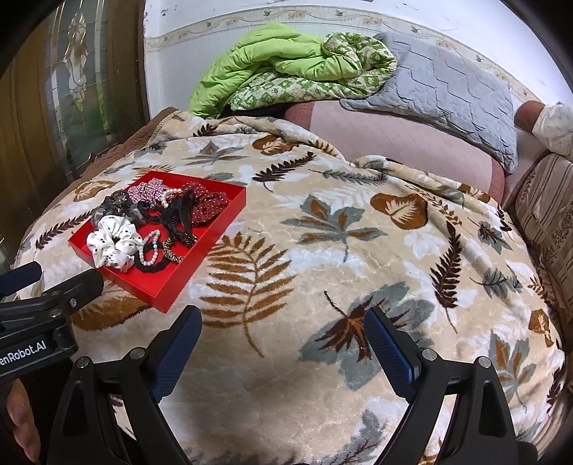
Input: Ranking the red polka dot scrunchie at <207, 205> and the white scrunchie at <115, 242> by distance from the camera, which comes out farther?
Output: red polka dot scrunchie
